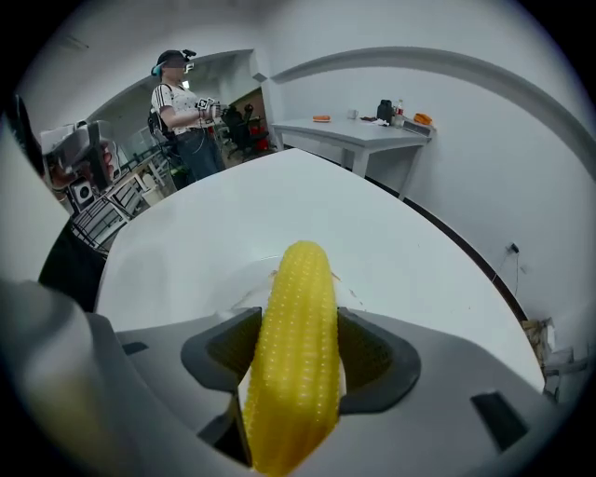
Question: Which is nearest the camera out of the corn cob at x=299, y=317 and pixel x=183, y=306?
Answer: The nearer one is the corn cob at x=299, y=317.

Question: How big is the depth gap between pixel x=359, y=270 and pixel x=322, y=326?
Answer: Approximately 108 millimetres.

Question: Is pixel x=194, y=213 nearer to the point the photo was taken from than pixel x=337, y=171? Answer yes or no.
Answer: yes

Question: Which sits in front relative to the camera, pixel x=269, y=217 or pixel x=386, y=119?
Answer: Closer: pixel x=269, y=217

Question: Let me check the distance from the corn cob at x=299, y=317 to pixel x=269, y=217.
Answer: Looks like 213 millimetres.

